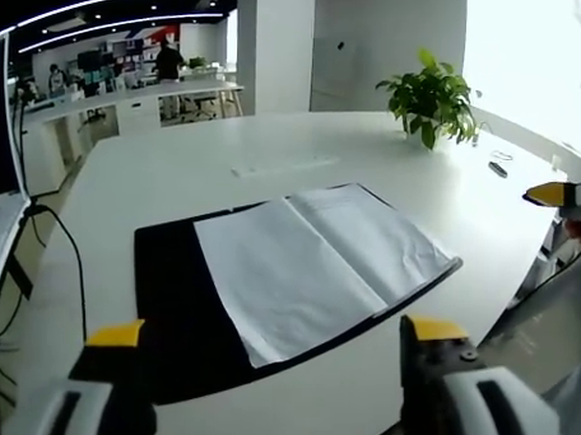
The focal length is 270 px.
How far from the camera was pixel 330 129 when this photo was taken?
104.1 cm

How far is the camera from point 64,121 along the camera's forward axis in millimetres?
2030

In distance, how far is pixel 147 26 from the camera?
453.8cm

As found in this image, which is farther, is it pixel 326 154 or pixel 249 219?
pixel 326 154

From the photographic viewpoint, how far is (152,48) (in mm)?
3695

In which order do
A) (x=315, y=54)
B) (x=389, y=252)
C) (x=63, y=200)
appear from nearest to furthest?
(x=389, y=252) < (x=63, y=200) < (x=315, y=54)

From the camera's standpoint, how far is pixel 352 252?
40.1 cm

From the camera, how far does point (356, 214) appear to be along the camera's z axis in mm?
493

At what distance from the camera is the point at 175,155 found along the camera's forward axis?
2.377 ft

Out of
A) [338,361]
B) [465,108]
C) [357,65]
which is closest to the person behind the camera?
[338,361]

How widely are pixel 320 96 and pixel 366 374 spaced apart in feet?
13.015

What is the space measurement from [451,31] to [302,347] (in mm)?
2878

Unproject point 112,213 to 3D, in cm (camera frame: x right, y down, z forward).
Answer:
(-36.4, -0.4, 46.5)

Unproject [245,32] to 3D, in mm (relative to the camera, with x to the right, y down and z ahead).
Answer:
(-491, -2108, 2500)

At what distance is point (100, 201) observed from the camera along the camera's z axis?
498 mm

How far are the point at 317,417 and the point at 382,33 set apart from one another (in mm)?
3404

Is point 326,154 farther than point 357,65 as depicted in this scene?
No

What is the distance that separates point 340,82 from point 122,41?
389.1 centimetres

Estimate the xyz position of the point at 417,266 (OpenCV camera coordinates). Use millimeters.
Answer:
(194, 77, 374)

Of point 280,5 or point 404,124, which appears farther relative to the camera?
point 280,5

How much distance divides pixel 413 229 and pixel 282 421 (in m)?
0.383

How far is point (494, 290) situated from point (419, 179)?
0.405 m

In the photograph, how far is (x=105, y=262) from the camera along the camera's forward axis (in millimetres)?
352
